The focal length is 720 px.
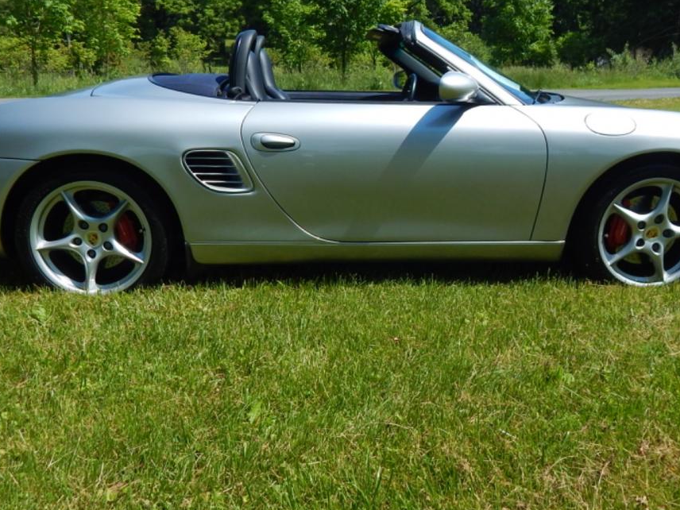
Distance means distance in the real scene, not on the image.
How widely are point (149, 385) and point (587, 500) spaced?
149cm

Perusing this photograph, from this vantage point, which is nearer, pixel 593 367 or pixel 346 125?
pixel 593 367

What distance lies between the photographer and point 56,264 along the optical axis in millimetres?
3555

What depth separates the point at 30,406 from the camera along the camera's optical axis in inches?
94.6

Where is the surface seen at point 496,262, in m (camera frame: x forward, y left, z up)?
(4.09, -0.90, -0.04)

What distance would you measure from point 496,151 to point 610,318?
0.93 meters

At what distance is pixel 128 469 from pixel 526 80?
25.4 meters

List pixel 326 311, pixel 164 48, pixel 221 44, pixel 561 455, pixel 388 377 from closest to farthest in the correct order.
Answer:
1. pixel 561 455
2. pixel 388 377
3. pixel 326 311
4. pixel 164 48
5. pixel 221 44

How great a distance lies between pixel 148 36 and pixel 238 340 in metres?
51.3

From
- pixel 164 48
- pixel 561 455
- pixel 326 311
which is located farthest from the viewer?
pixel 164 48

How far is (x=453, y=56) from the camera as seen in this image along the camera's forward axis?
3694mm

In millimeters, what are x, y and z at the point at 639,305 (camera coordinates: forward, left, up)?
(3253, -1375, -232)

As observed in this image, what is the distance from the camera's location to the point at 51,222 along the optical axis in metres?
3.53

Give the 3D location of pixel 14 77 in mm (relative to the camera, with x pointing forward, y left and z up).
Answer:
(23153, 10297, 5614)

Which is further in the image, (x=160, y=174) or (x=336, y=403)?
(x=160, y=174)

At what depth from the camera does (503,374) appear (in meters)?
2.56

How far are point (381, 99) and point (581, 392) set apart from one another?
2445 mm

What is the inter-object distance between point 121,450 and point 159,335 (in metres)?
0.85

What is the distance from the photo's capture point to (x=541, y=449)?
210 cm

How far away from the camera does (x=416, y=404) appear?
2367 mm

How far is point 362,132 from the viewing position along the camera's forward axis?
11.1ft

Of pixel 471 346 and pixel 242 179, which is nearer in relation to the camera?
pixel 471 346

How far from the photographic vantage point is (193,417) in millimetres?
2310
